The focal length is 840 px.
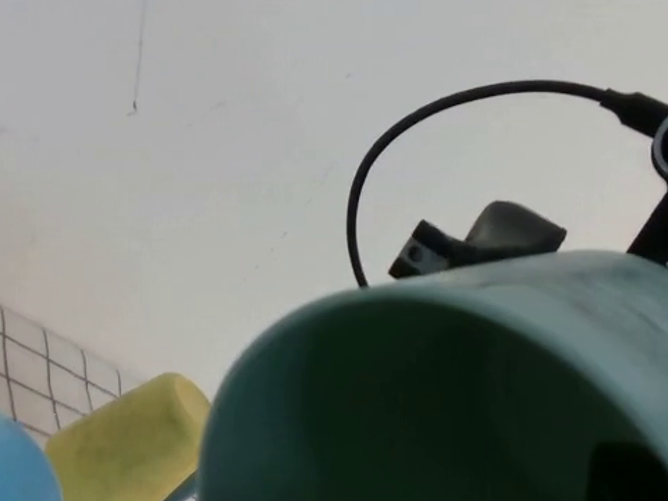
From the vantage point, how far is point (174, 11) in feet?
1.91

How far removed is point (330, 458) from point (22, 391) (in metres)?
0.55

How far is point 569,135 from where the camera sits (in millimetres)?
747

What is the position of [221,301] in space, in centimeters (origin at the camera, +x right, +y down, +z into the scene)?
(-10.0, 4.6, 75.6)

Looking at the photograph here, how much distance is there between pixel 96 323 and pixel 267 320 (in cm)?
15.2

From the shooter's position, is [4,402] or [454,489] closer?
[454,489]

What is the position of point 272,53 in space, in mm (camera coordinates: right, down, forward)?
(-44, -142, 618)

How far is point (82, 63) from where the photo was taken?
586 mm

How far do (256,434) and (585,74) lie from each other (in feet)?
2.08

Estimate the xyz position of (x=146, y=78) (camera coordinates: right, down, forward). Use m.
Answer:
(-0.131, -0.120, 0.605)

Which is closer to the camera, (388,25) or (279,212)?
(388,25)

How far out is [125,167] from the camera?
643 millimetres

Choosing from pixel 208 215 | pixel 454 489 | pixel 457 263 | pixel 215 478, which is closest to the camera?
pixel 215 478

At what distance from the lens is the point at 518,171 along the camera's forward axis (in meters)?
0.76

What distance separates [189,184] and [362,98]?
0.495 ft

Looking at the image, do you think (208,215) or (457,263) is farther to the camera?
(208,215)

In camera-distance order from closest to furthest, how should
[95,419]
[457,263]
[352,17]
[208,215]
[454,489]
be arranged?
[454,489] → [457,263] → [95,419] → [352,17] → [208,215]

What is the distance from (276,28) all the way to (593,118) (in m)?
0.30

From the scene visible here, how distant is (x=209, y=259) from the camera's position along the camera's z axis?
0.72 m

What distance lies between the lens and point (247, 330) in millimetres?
788

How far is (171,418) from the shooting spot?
0.52 metres

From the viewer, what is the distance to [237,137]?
25.74 inches

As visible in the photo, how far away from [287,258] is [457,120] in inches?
7.45
